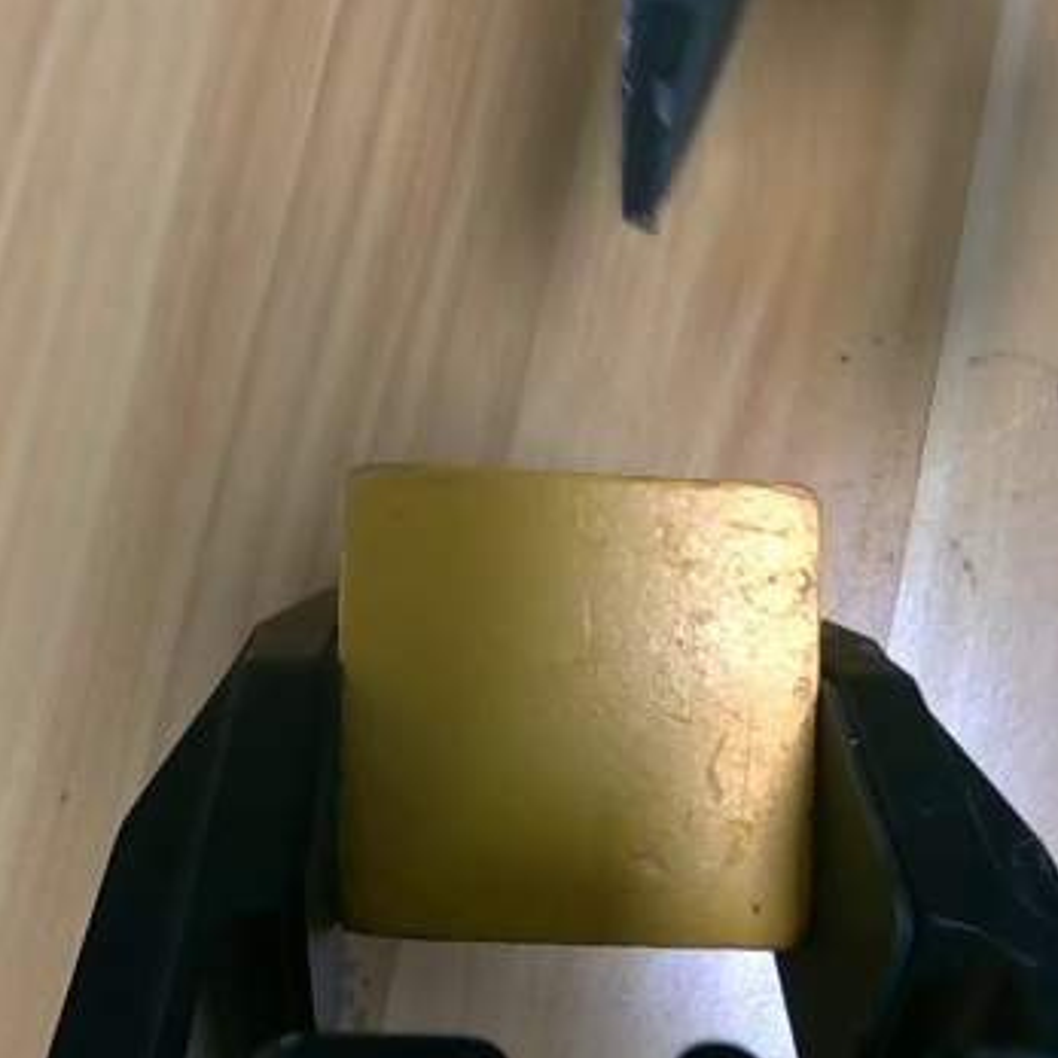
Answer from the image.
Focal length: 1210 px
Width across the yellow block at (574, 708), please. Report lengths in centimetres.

3.9cm.

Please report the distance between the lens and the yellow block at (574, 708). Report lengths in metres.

0.099m.

